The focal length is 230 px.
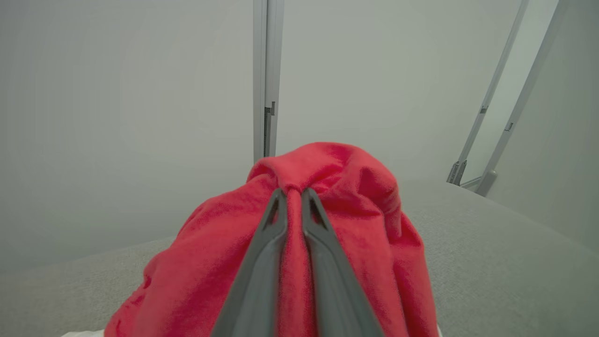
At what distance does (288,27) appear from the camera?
52.7 centimetres

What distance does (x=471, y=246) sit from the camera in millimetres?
383

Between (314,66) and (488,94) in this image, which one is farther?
(488,94)

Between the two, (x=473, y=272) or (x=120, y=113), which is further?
(x=120, y=113)

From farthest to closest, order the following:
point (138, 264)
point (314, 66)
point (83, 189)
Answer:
point (314, 66) → point (83, 189) → point (138, 264)

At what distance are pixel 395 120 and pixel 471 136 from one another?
0.540 meters

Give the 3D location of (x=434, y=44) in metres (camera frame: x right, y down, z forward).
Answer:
(0.464, -0.458, 0.776)

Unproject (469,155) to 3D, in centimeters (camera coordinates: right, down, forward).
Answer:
(86.3, -11.2, 114.6)

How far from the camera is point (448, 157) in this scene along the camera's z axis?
118.6 centimetres

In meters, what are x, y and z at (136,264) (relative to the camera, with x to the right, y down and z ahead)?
(-0.198, 0.107, 0.273)

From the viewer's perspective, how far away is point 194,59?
0.459 m

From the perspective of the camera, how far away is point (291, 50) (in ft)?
1.823

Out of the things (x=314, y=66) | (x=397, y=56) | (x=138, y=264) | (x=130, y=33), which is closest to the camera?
(x=138, y=264)

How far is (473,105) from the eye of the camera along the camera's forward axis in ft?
3.489

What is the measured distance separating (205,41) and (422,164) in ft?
3.393

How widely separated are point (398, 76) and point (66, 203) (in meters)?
0.955

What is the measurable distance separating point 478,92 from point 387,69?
2.036 ft

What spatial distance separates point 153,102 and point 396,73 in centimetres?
71.0

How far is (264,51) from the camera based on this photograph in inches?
20.80

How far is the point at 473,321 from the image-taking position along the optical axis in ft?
0.823

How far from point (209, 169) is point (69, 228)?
31.7cm

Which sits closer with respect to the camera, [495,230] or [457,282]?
[457,282]

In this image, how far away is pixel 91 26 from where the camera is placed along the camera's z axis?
35.9 cm
